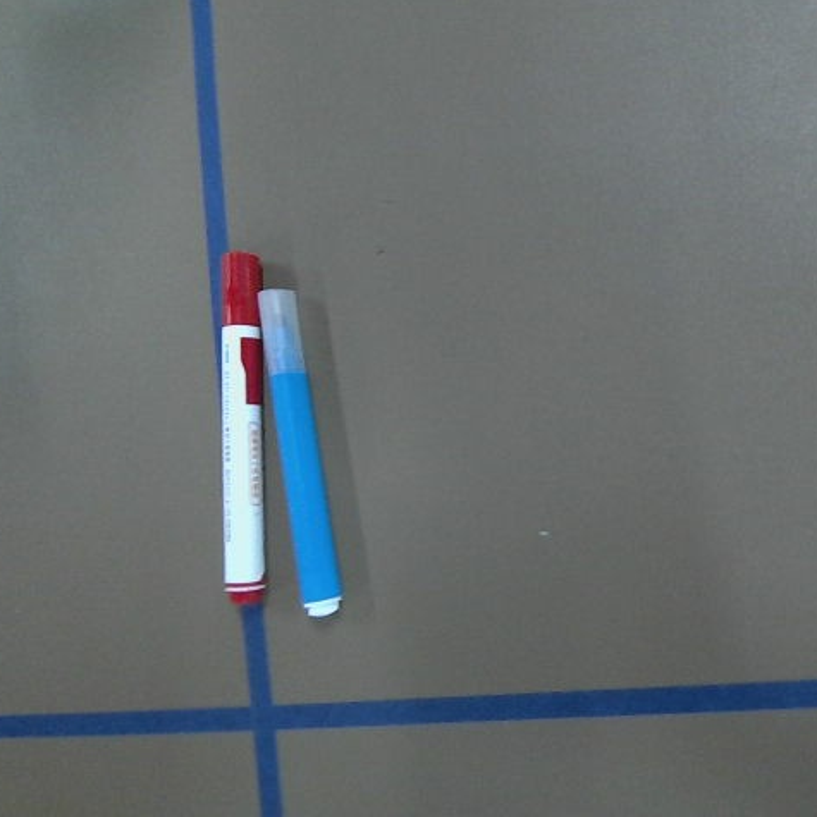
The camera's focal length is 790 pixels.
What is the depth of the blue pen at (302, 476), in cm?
31.8
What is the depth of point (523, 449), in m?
0.31
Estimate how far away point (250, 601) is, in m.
0.32
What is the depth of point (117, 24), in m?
0.36
